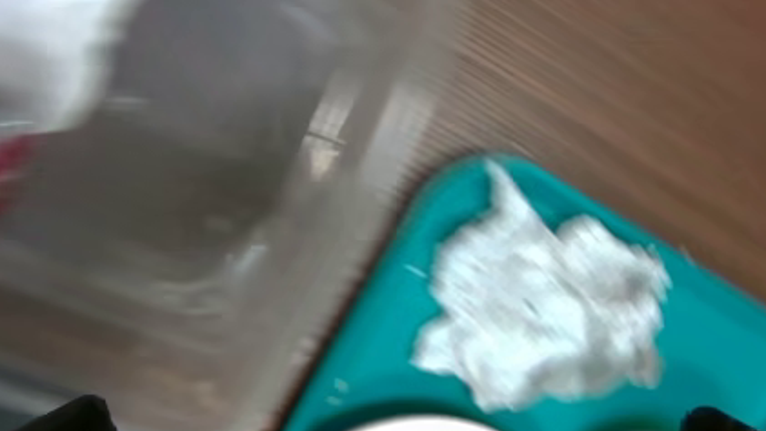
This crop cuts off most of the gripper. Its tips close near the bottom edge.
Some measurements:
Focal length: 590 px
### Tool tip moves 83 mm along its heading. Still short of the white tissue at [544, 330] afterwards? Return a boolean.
true

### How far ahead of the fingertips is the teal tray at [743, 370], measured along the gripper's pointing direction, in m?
About 0.226 m, forward only.

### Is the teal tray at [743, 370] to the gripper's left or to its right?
From what I can see, right.

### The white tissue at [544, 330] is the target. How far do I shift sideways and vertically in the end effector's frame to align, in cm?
Move 7.9 cm to the right and 12.3 cm down.

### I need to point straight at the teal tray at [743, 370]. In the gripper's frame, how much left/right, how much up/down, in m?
The alignment correction needed for the teal tray at [743, 370] in the gripper's frame is 0.221 m to the right and 0.180 m down.

